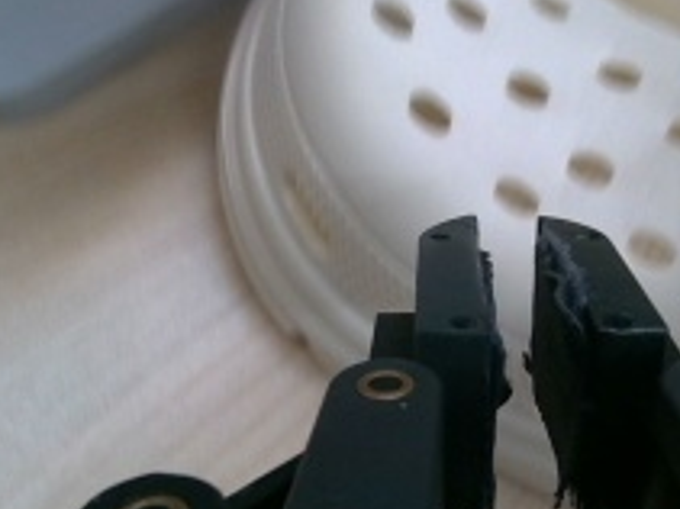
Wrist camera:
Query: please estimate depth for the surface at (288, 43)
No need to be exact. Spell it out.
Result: One hundred forty-six millimetres
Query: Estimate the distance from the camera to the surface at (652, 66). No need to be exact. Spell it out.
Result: One hundred forty-six millimetres
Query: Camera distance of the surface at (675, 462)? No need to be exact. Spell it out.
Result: Sixty-three millimetres
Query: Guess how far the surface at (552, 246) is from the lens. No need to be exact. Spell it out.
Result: Ninety-two millimetres
